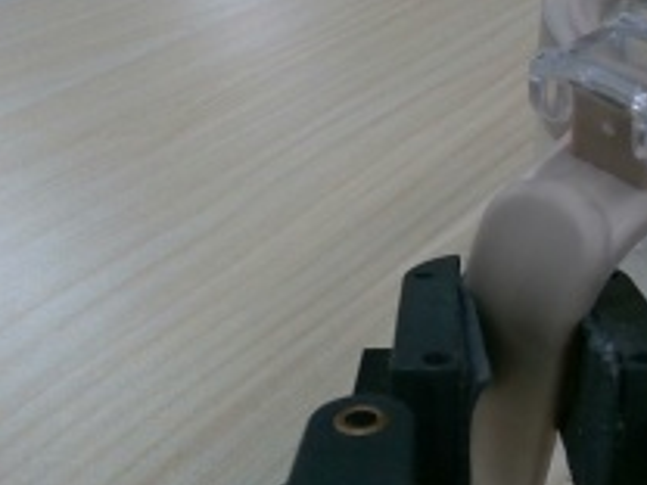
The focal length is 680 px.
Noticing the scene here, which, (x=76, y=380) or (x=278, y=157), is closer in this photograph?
(x=76, y=380)

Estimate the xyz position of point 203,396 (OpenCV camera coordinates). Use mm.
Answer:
(-30, 40, 183)

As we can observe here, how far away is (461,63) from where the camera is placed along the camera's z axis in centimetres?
29.2

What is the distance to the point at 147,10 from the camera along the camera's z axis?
14.48 inches

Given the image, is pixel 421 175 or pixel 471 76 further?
pixel 471 76

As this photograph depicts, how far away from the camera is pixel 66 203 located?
0.254 metres

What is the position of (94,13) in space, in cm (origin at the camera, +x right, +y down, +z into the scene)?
(-11.2, -11.5, 37.3)

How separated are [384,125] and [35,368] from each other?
0.469 feet

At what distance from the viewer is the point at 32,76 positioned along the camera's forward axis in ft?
1.078

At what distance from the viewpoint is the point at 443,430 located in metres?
0.074

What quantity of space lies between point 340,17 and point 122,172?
13.9 cm

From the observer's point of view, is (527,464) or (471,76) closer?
(527,464)

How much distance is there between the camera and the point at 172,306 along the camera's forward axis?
0.209m

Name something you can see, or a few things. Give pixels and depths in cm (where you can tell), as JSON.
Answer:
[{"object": "clear clasp", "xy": [636, 88]}, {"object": "pale wooden table", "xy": [110, 203], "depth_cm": 25.1}]

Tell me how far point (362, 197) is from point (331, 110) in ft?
0.191

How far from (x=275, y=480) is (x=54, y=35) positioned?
0.275 meters

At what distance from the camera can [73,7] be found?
38.0cm

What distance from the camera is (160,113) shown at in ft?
0.955
